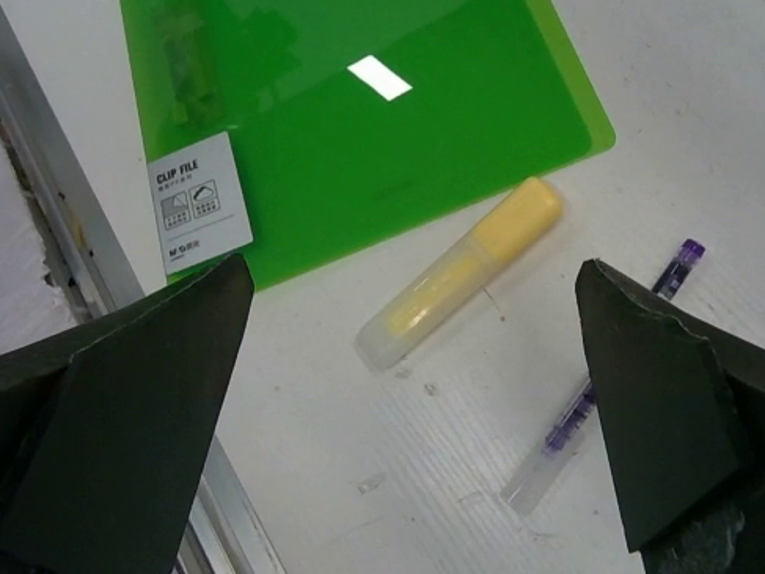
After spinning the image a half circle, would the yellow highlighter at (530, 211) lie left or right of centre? Left
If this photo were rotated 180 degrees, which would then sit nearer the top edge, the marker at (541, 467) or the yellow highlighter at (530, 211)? The marker
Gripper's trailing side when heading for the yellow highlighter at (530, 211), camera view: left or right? Left
